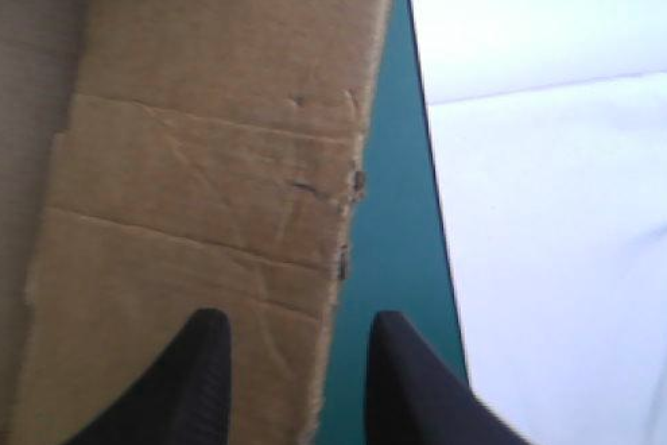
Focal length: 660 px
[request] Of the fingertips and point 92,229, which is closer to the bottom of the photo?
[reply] the fingertips
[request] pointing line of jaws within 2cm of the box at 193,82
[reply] nope
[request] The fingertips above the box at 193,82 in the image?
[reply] nope
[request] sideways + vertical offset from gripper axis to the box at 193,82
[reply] left by 0.033m, up by 0.029m
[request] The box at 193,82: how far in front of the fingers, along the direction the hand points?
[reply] 0.104m
